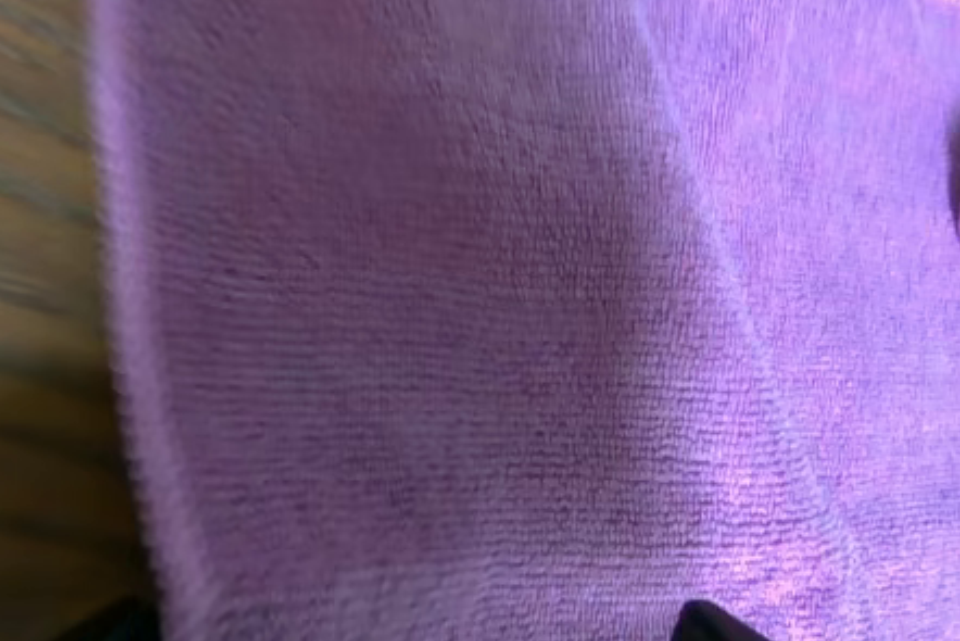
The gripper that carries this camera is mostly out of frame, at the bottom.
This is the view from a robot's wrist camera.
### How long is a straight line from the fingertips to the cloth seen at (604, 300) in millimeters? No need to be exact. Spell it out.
Seventy millimetres.

